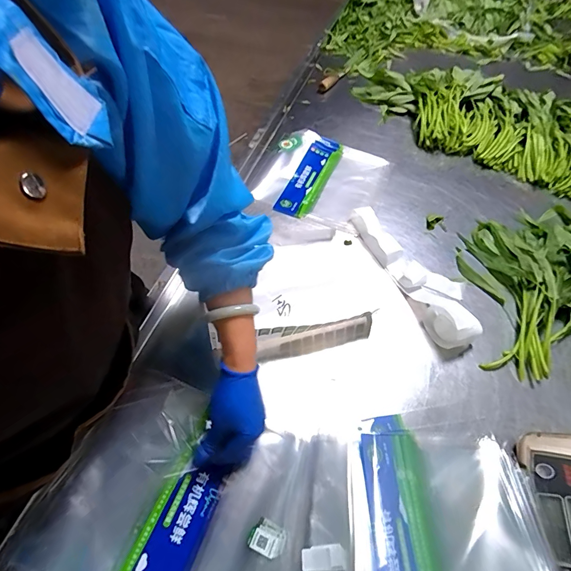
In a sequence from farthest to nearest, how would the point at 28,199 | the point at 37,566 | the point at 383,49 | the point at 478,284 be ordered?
1. the point at 383,49
2. the point at 478,284
3. the point at 37,566
4. the point at 28,199

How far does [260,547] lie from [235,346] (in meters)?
0.238

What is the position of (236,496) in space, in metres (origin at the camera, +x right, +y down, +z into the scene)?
(-0.063, 0.271, 0.461)

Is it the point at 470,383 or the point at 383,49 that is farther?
the point at 383,49

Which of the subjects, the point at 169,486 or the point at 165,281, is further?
the point at 165,281

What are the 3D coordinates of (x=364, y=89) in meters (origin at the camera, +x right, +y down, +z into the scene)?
(0.231, -0.576, 1.057)

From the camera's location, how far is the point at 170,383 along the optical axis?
19.91 inches

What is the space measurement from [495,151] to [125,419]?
38.49 inches

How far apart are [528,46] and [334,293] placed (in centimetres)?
127.1

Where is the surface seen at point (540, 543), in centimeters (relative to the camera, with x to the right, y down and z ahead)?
(30.3, 30.6, 42.7)

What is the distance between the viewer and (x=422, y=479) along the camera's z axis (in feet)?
1.556

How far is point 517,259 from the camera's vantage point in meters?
0.698

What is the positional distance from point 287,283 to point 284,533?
371 millimetres

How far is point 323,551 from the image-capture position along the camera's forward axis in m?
0.402

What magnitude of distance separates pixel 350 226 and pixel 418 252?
0.145 m

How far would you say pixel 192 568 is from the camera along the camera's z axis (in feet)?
1.361

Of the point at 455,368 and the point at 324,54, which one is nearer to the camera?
the point at 455,368

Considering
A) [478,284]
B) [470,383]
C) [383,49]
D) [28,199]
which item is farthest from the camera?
[383,49]

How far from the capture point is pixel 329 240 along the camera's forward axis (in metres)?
0.723

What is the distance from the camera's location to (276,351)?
2.002 feet

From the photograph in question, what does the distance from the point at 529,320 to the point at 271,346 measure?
44.4cm

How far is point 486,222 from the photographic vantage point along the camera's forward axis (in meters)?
0.784

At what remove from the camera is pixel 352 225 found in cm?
75.0
